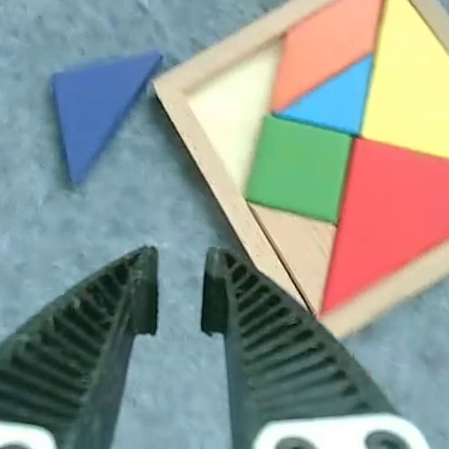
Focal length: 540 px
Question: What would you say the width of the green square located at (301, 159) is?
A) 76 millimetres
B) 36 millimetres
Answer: B

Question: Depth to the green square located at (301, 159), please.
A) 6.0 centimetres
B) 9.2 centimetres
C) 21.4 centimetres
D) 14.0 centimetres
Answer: C

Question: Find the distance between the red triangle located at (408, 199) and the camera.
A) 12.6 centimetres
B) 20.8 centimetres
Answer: B

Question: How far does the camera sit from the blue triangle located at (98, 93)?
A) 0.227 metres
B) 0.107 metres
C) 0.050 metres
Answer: A

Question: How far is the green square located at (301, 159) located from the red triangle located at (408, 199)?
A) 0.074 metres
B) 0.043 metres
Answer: B

